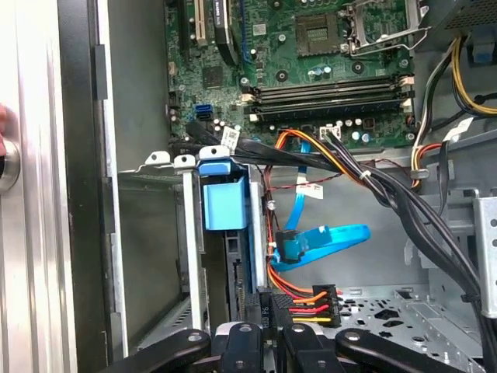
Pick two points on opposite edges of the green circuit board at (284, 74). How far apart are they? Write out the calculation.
True size ≈ 24.1 cm
Endpoints: (168, 74), (409, 74)
Size in pixels = 409 - 168 = 241 px
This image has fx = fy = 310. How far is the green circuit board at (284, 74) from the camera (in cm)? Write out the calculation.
Depth = focal length · true size / size in pixels = 310 · 24.1 / 241 = 31.0 cm
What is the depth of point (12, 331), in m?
0.370
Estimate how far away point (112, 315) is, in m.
0.171
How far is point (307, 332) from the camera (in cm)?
11.2
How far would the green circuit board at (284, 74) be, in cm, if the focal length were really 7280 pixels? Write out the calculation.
Depth = focal length · true size / size in pixels = 7280 · 24.1 / 241 = 728.0 cm
